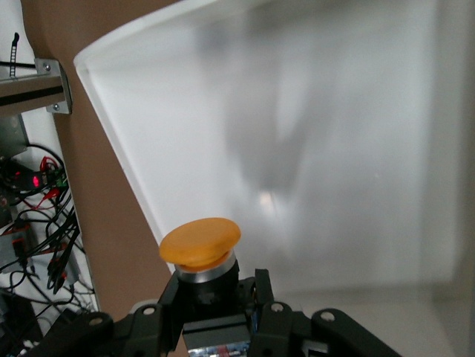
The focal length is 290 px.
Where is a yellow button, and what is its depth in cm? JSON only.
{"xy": [200, 242], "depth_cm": 12.8}
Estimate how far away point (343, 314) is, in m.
0.110
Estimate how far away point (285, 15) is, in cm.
17.0
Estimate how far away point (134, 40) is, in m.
0.187
